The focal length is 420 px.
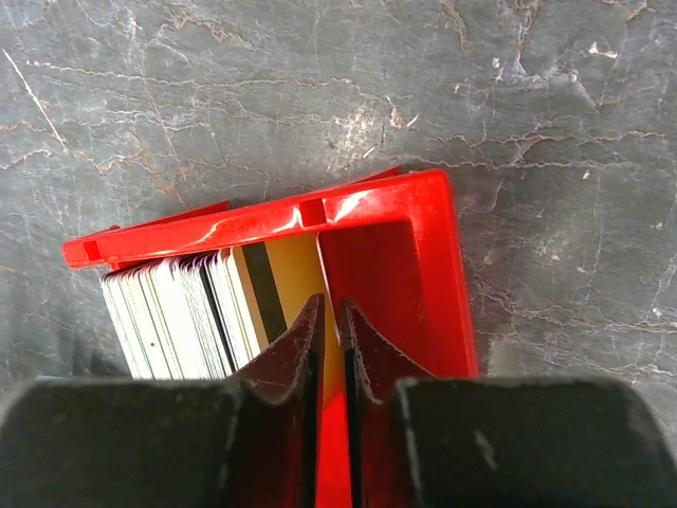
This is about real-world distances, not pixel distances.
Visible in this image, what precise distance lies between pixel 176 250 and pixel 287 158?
0.082 m

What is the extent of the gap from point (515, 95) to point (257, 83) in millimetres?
111

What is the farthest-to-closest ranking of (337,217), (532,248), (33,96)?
(33,96) > (532,248) > (337,217)

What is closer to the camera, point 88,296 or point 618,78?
point 618,78

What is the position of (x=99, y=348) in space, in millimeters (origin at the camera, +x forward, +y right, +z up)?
(289, -167, -65)

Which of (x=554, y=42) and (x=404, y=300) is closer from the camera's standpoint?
(x=554, y=42)

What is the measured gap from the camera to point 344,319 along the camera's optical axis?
120 millimetres

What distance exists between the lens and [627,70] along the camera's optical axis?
0.140 m

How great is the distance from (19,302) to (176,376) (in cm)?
21.5

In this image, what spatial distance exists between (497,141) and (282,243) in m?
0.094

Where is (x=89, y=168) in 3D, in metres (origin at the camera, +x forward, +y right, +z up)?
(0.244, -0.147, 0.052)

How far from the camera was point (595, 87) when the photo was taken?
144 mm

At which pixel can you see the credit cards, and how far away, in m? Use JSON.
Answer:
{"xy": [180, 307], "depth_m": 0.166}

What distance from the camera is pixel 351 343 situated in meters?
0.099

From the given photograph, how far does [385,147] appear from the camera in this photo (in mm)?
177

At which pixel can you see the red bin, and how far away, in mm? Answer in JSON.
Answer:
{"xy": [264, 228], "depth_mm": 114}

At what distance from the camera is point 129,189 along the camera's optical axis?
0.237 metres

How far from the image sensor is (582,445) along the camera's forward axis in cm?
3.1

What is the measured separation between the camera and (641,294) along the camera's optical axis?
15.7 centimetres
